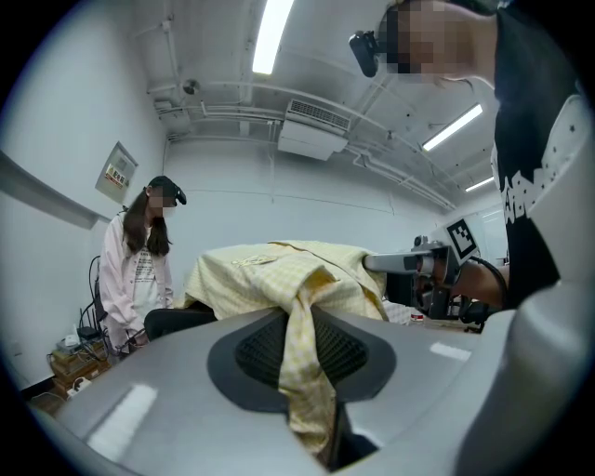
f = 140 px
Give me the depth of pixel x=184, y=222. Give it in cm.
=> I'd say 161.0cm.
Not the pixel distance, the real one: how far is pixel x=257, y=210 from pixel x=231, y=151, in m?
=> About 1.143m, straight-line.
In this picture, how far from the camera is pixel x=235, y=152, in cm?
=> Roughly 198.1cm from the viewpoint.
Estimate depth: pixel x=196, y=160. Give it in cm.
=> 177.1cm from the camera.
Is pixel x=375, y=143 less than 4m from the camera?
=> yes
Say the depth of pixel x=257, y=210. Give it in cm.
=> It's about 194.2cm away.
